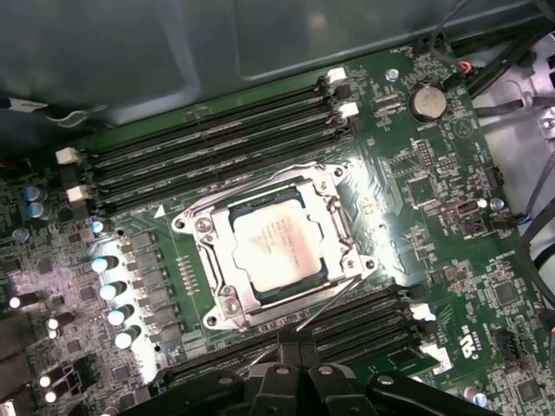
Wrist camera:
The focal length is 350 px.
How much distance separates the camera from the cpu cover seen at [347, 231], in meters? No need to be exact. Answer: Roughly 0.19 m
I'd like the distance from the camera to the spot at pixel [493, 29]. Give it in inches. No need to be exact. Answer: Roughly 9 in
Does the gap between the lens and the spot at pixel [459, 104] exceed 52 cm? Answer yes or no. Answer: No
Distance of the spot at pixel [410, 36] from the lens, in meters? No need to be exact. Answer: Roughly 0.20 m
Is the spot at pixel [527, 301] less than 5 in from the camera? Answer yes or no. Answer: No
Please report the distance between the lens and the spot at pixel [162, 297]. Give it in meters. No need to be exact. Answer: Roughly 0.18 m
